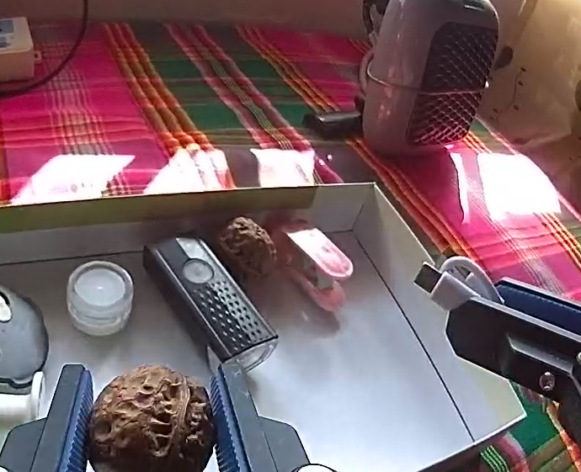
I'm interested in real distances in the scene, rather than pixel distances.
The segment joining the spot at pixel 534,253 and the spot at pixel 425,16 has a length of 18.2 centimeters.
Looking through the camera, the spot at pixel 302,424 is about 20.1 centimeters away.
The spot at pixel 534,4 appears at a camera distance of 66.5 centimeters.
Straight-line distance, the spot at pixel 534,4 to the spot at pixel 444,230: 54.7 centimeters.
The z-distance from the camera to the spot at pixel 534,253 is 35.7 centimeters.
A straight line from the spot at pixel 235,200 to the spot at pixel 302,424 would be 10.6 centimeters long.
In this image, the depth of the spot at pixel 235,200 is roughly 24.2 centimeters.
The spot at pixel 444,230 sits 33.5 centimeters from the camera.
